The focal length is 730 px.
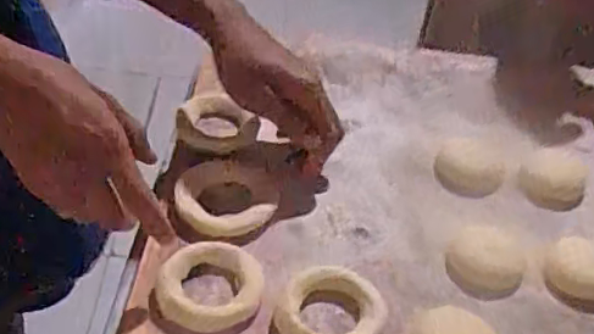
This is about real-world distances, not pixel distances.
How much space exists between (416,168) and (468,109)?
158 millimetres

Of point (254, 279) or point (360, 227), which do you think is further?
point (360, 227)

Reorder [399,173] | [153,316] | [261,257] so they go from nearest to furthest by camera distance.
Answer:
[153,316] < [261,257] < [399,173]

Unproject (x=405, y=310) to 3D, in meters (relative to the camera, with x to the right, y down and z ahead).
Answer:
(0.076, 0.101, 0.521)

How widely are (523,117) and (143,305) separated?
1.542ft

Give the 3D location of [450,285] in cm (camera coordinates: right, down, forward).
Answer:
(11.1, 8.7, 54.2)

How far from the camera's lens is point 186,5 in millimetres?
613

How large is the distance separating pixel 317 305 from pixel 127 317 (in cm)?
13.3

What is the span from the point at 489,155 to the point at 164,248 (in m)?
0.306

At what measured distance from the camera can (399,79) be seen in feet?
2.418

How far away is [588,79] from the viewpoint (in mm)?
799

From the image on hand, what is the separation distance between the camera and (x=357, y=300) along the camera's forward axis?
512 mm

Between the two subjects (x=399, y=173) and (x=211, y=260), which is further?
(x=399, y=173)

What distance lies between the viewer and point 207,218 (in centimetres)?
56.5

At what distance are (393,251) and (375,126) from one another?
15.6 cm

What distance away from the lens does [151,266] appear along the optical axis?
1.658 ft

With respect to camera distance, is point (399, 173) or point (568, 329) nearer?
point (568, 329)

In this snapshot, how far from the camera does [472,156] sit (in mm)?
654

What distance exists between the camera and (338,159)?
0.630 metres

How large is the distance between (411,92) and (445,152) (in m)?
0.102

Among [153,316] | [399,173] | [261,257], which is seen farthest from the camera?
[399,173]

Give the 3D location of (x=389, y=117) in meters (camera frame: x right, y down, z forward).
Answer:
(0.085, -0.046, 0.699)

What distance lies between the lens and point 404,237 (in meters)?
0.574
